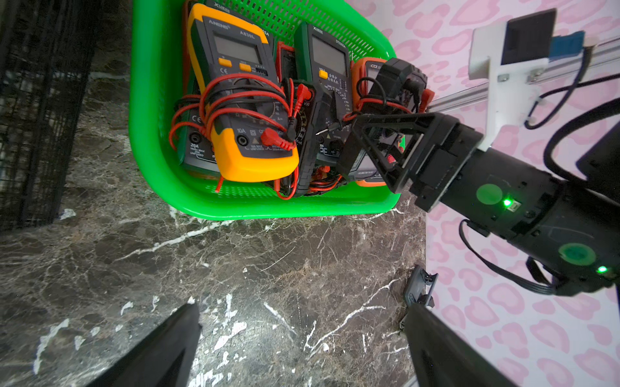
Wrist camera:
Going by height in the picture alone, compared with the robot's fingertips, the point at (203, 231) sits higher.
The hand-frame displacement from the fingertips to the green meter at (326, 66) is 3.2 centimetres right, 9.8 centimetres up and 26.3 centimetres forward.
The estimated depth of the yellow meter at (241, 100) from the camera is 15.8 centimetres.
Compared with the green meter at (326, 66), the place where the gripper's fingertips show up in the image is lower.
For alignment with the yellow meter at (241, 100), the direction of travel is left.
